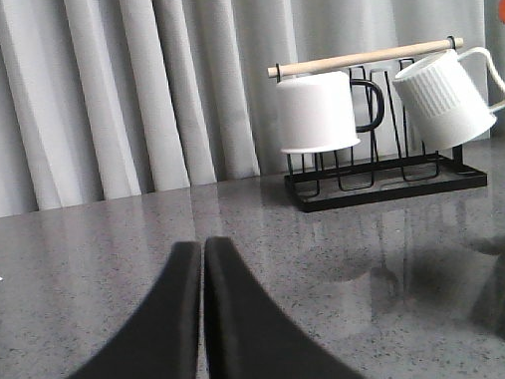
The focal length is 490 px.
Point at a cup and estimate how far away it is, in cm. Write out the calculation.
Location: (447, 110)
Edges: (435, 55), (475, 136)
Apparent size = sqrt((475 - 435)**2 + (136 - 55)**2) = 90 px
Real size ~ 10.3 cm
Depth = focal length * real size / apparent size = 490 * 10.3 / 90 = 56.1 cm
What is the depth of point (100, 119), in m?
0.748
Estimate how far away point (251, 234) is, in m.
0.556
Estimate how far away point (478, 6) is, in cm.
77.5
